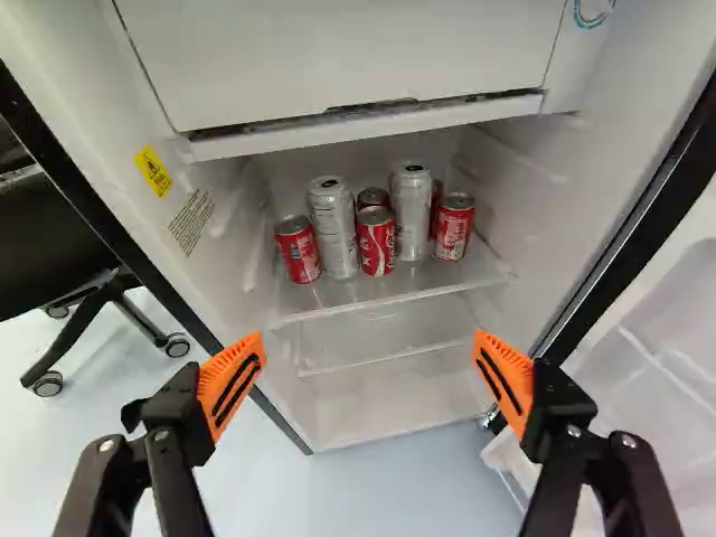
[INFO] camera range to the outer can near 298,250: 15.8 inches
[INFO] closer to camera (the shelf near 391,289 vs the spot at 73,238): the shelf near 391,289
[INFO] depth difference (the spot at 586,350 farther than the spot at 295,52): 2.4 inches
[INFO] distance camera to the spot at 261,148: 9.8 inches
